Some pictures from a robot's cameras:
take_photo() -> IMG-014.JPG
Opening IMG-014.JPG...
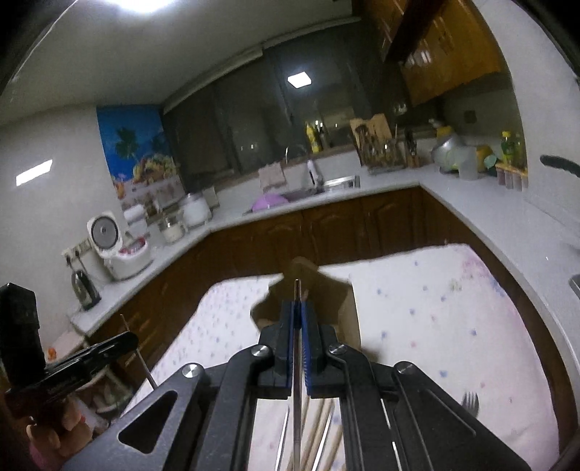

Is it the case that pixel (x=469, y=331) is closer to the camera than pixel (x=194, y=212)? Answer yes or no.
Yes.
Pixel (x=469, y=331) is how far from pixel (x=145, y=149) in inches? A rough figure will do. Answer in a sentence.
The distance from pixel (x=145, y=149) to pixel (x=469, y=331) is 101 inches.
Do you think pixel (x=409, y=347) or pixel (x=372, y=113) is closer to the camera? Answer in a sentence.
In the depth comparison of pixel (x=409, y=347) and pixel (x=372, y=113), the closer one is pixel (x=409, y=347).
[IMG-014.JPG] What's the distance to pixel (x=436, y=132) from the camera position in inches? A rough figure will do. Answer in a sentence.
Pixel (x=436, y=132) lies at roughly 47 inches from the camera.
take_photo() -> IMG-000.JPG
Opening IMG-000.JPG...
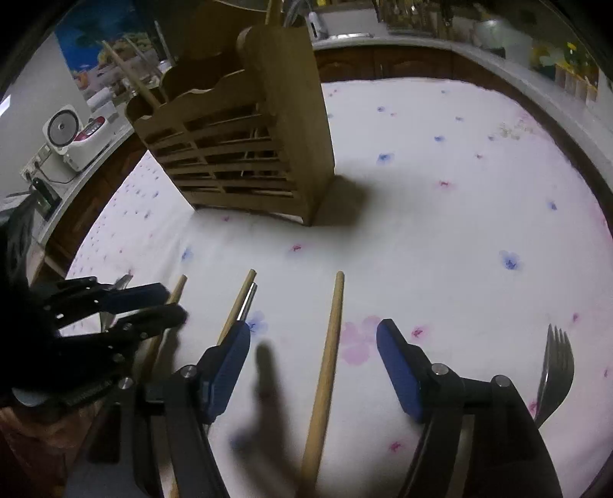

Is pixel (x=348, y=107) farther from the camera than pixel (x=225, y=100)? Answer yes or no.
Yes.
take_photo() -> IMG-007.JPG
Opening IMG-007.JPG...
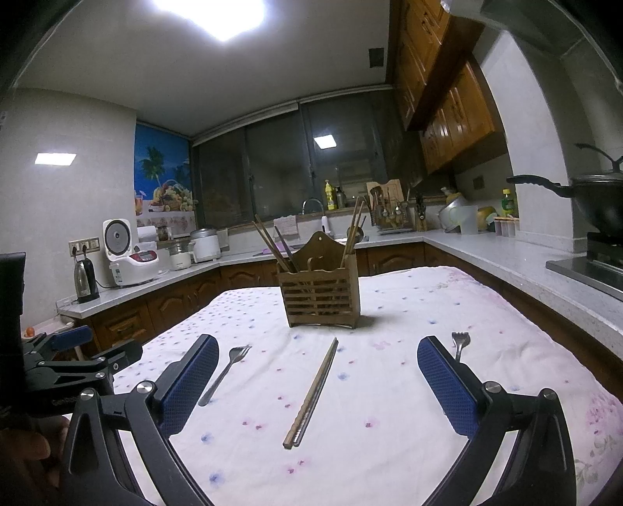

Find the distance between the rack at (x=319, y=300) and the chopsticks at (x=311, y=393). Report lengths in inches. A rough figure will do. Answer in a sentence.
The straight-line distance between the rack at (x=319, y=300) and the chopsticks at (x=311, y=393) is 8 inches.
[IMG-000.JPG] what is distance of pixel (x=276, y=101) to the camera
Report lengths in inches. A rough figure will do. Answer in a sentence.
The distance between the lens and pixel (x=276, y=101) is 4 inches.
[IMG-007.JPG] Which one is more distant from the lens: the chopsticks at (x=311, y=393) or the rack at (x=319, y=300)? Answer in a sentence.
Between the rack at (x=319, y=300) and the chopsticks at (x=311, y=393), the one that lies farther from the camera is the rack.
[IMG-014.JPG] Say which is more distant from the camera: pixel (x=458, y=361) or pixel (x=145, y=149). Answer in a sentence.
Of pixel (x=458, y=361) and pixel (x=145, y=149), the camera is farther from pixel (x=145, y=149).
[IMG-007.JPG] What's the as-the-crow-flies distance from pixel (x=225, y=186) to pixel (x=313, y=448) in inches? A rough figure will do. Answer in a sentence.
The distance of pixel (x=225, y=186) from pixel (x=313, y=448) is about 101 inches.
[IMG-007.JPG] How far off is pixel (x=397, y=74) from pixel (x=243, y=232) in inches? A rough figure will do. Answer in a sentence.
Between pixel (x=243, y=232) and pixel (x=397, y=74), the distance is 79 inches.
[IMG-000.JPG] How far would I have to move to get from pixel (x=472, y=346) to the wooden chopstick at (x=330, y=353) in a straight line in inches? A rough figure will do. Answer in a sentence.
The direct distance between pixel (x=472, y=346) and the wooden chopstick at (x=330, y=353) works out to 3 inches.
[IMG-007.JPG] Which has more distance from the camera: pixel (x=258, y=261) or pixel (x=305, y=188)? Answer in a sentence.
Of the pair pixel (x=305, y=188) and pixel (x=258, y=261), the one farther out is pixel (x=305, y=188).
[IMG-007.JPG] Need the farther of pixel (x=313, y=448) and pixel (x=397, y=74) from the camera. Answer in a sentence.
Given pixel (x=313, y=448) and pixel (x=397, y=74), the farther one from the lens is pixel (x=397, y=74).
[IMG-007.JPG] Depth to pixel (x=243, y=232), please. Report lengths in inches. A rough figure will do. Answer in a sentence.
Relative to the camera, pixel (x=243, y=232) sits at a depth of 87 inches.
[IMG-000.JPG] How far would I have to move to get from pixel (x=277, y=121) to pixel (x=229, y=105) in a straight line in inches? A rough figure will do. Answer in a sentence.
The direct distance between pixel (x=277, y=121) and pixel (x=229, y=105) works out to 1 inch.
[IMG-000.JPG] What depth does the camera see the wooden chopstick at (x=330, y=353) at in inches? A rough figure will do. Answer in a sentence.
The wooden chopstick at (x=330, y=353) appears at a camera distance of 5 inches.
